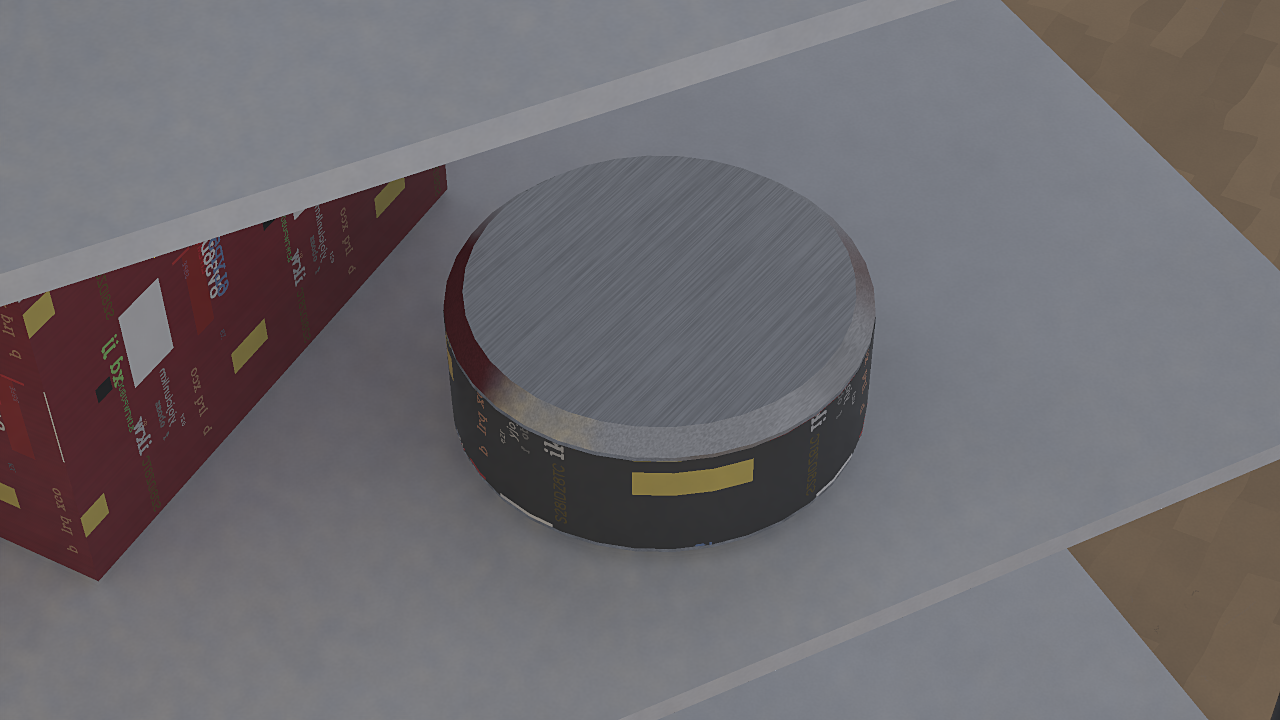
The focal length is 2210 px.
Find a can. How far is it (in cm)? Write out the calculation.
Pixel: (659, 352)
Endpoints: (447, 354), (871, 354)
Apparent span = 871 - 447 = 424 px
True span ≈ 8.1 cm
Depth = focal length · true span / apparent span = 2210 · 8.1 / 424 = 42.2 cm
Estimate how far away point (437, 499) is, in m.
0.441
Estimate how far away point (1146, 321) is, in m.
0.475
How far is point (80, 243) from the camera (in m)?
0.277
